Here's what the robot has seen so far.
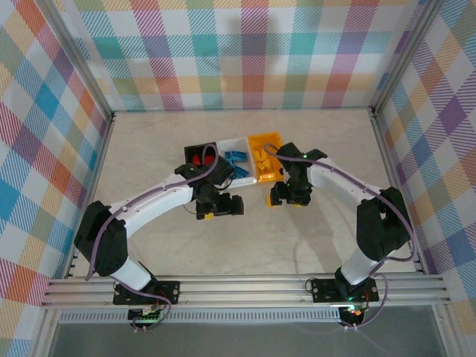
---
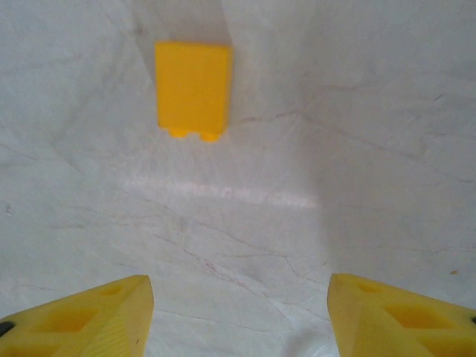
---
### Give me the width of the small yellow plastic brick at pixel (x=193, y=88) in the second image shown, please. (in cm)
about 3.3 cm

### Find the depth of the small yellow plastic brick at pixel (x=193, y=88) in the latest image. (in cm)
about 12.7 cm

